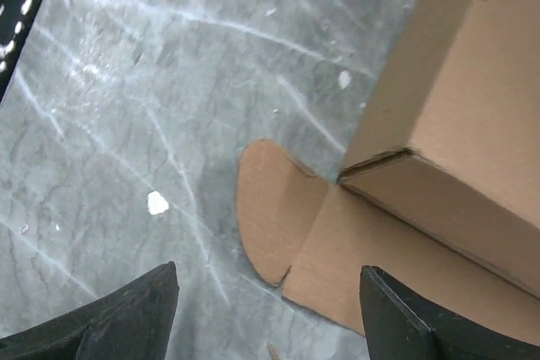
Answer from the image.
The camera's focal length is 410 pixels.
If you want to line up with the plain brown corrugated cardboard box seen at (512, 151), is it a left or a right move?
Right.
How much approach distance remains between the fingertips and the plain brown corrugated cardboard box seen at (512, 151) in centimeters?
Around 3.0 centimeters.
